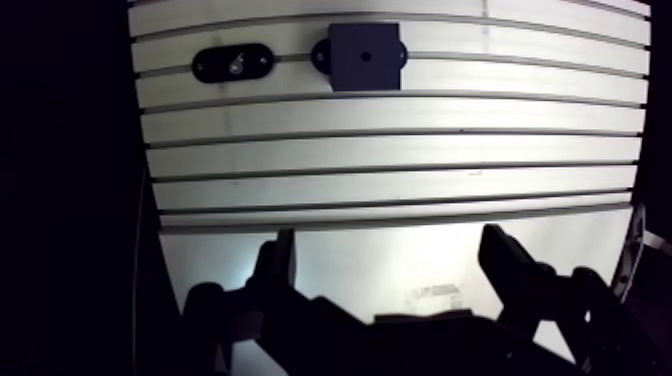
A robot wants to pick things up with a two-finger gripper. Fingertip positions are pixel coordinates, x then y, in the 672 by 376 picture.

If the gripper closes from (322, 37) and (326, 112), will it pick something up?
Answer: No

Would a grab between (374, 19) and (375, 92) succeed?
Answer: Yes

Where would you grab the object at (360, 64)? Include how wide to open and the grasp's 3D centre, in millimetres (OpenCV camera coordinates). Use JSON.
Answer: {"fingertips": [[364, 94], [368, 17]], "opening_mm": 90, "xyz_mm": [51, -155, 415]}

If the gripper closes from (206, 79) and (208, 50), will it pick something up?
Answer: No

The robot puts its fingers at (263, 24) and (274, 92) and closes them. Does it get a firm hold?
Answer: No

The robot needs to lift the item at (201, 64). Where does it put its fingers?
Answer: [[227, 29], [234, 96]]

